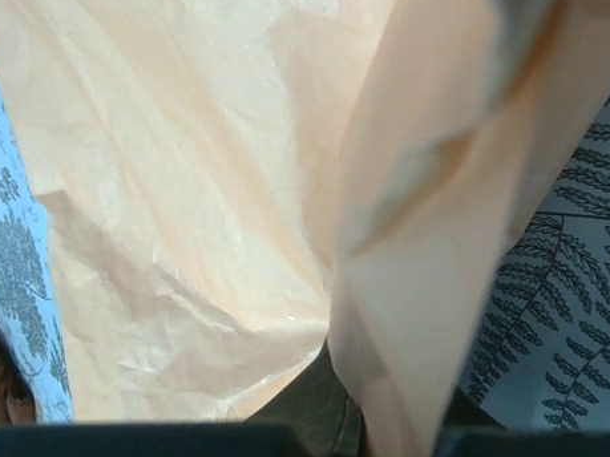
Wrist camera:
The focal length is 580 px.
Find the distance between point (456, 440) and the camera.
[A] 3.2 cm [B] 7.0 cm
[A] 3.2 cm
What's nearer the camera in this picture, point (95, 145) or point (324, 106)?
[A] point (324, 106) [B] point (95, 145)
[A] point (324, 106)
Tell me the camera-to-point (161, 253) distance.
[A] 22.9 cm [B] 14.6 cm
[A] 22.9 cm
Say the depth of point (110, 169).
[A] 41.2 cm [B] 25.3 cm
[B] 25.3 cm
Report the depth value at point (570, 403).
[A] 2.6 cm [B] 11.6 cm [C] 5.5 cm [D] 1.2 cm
[B] 11.6 cm
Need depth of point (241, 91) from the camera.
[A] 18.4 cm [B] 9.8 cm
[A] 18.4 cm
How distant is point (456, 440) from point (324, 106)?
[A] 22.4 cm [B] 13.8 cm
[B] 13.8 cm
